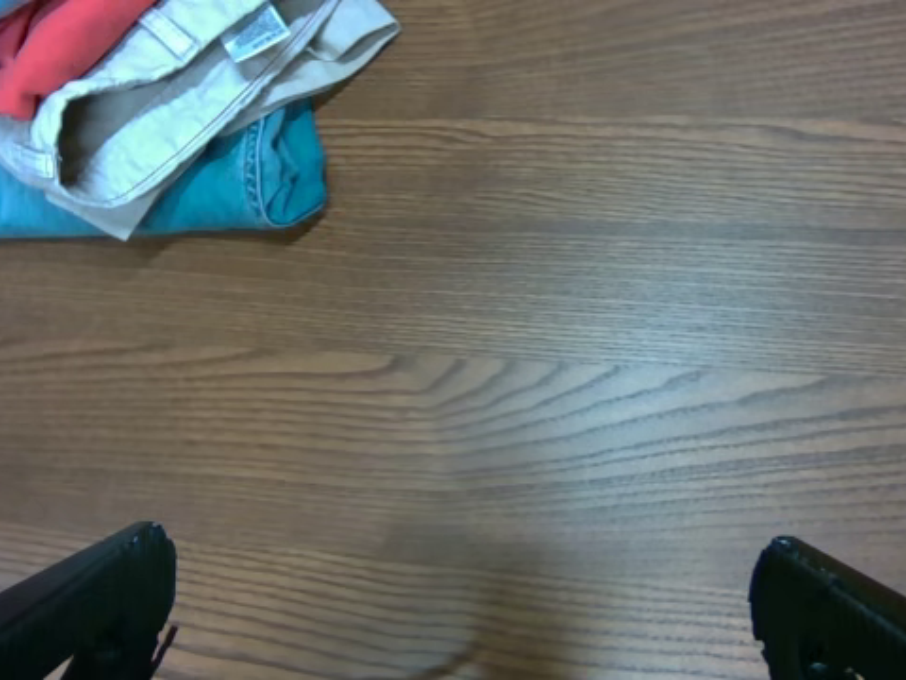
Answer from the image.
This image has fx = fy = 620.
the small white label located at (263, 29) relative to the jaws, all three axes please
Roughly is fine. left: 5 inches, up: 3 inches, forward: 13 inches
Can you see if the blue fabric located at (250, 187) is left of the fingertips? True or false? true
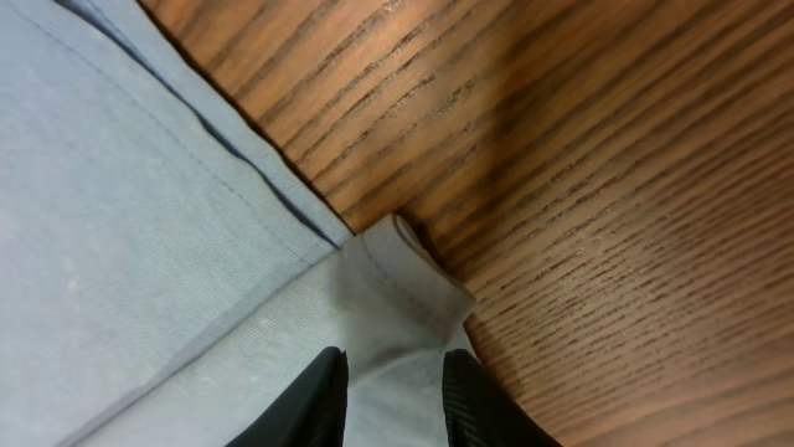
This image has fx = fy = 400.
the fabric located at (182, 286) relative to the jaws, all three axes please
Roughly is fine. left: 3 inches, up: 0 inches, forward: 1 inch
